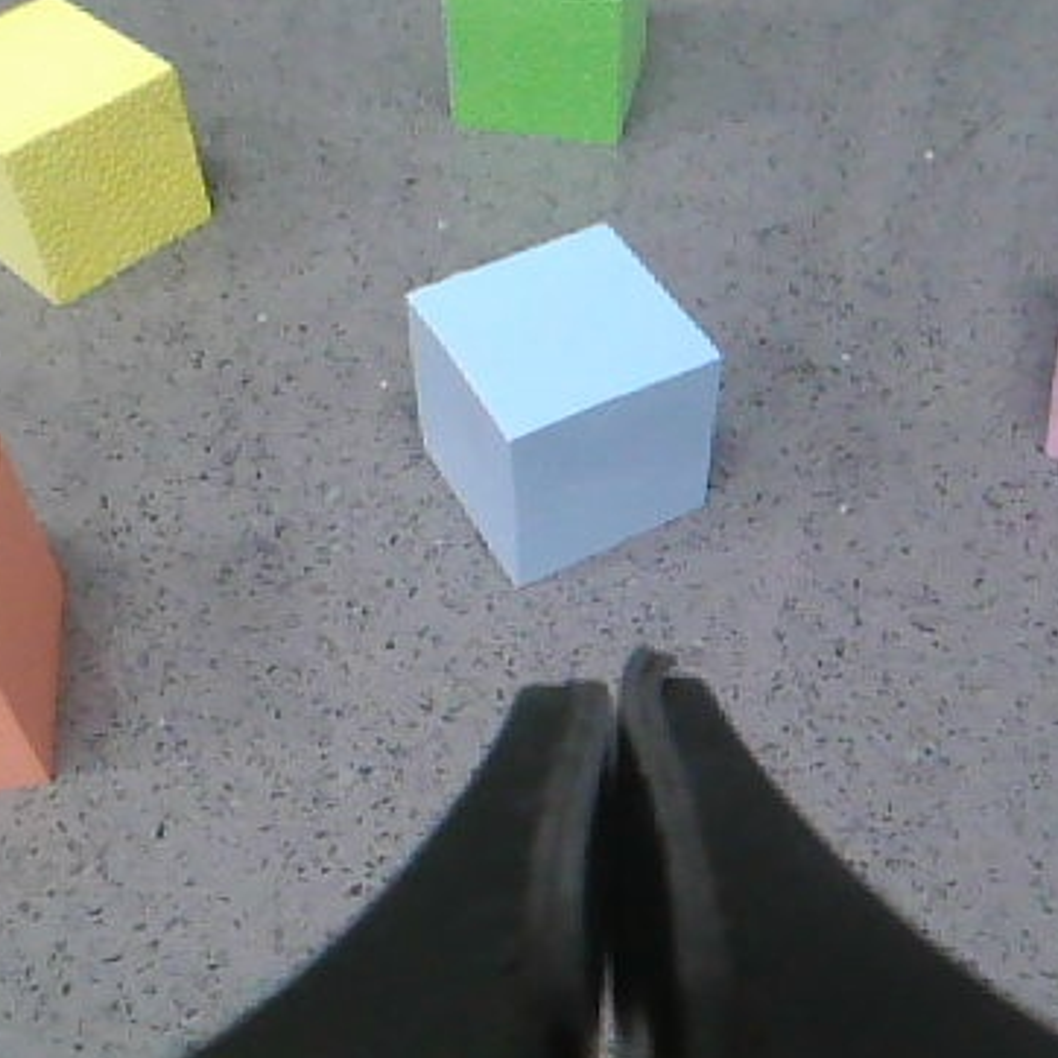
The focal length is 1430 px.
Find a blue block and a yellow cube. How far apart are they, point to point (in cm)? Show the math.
Blue block: pixel (565, 378), depth ≈ 34.8 cm
Yellow cube: pixel (45, 121), depth ≈ 41.3 cm
Gap across the image ≈ 16.9 cm
Depth gap = 41.3 − 34.8 = 6.5 cm
Straight-line distance = √(gap across the image² + depth gap²) = √(16.9² + 6.5²) = 18.1 cm
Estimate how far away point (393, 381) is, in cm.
43.0
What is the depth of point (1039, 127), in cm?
51.7
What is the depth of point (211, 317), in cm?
44.7
